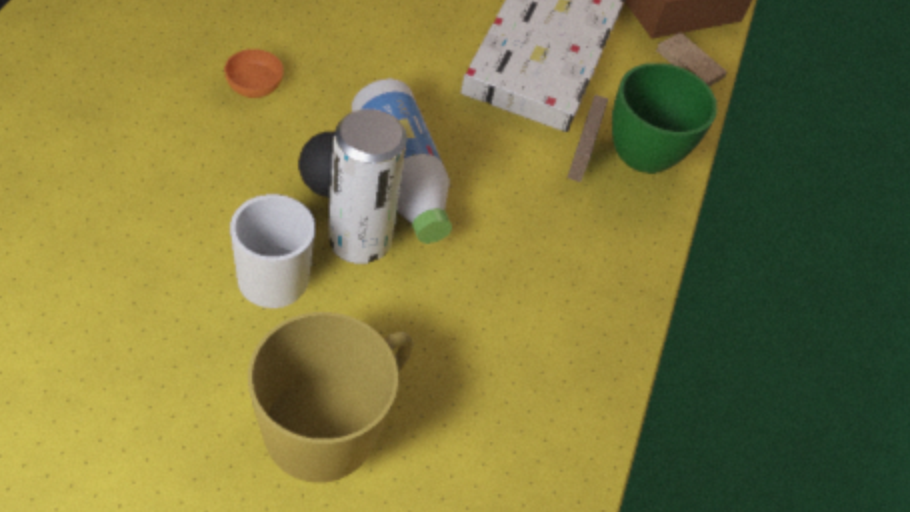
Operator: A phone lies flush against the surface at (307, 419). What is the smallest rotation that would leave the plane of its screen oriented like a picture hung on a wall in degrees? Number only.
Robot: 90
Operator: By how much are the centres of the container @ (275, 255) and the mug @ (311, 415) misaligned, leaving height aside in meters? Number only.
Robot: 0.141
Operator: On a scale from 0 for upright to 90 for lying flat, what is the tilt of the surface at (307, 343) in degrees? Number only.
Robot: 6
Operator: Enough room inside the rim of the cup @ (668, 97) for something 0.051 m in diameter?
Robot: Yes.
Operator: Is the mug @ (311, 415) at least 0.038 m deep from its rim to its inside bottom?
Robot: Yes.
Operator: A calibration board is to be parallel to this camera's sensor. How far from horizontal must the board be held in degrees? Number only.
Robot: 37
